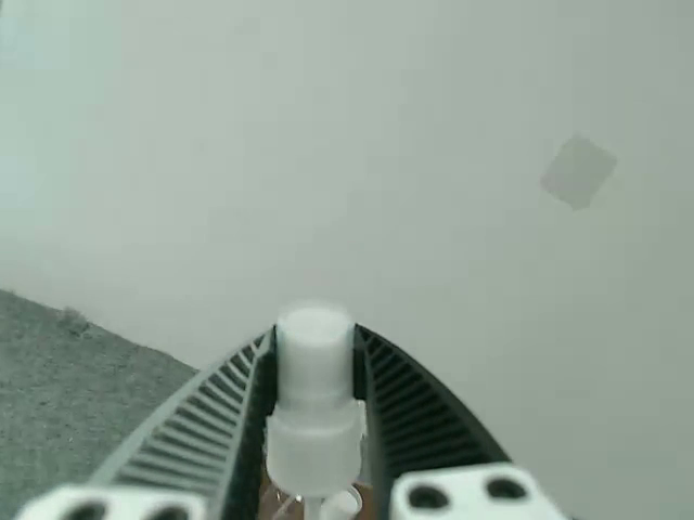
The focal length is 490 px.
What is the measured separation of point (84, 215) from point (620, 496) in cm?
69.5

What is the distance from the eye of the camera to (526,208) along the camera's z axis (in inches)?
19.12

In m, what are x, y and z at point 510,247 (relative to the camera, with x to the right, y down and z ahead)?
(0.168, -0.017, 0.500)

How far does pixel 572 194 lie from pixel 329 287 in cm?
26.3

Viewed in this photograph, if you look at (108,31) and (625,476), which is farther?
(625,476)

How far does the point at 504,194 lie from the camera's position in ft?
1.585

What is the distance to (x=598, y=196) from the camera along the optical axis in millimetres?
474

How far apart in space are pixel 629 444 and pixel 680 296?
19.1 centimetres

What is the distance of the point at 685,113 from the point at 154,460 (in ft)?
1.708

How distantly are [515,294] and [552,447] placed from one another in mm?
211

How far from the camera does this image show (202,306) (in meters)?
0.512

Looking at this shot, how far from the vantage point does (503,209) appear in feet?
1.602

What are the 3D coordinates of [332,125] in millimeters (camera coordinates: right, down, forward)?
(-13, -135, 477)

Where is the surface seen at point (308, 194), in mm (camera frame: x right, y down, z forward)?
(-38, -71, 501)

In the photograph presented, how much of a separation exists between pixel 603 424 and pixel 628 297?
0.160 meters

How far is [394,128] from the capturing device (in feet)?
1.553

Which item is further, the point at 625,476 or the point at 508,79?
the point at 625,476

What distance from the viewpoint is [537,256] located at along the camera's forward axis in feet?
1.639

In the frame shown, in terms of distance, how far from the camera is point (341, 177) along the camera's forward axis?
493mm

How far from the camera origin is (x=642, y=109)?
443mm
